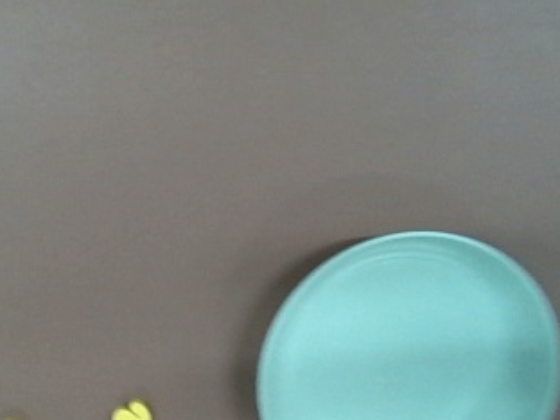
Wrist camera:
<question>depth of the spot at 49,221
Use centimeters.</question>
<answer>about 43.3 cm</answer>
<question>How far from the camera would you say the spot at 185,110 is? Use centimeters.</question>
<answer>about 43.8 cm</answer>
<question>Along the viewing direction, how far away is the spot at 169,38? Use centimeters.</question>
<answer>about 43.1 cm</answer>
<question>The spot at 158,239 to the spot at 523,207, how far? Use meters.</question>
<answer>about 0.238 m</answer>
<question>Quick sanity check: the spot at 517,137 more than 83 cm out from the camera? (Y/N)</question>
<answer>N</answer>
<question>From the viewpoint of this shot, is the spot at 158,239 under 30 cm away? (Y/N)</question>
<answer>N</answer>
